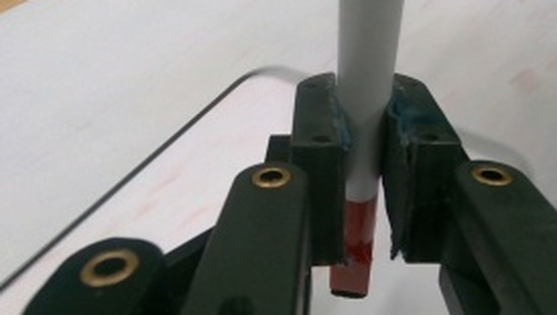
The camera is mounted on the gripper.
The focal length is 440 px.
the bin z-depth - not in frame
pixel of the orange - no orange in view
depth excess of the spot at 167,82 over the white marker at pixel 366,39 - 17.9 centimetres
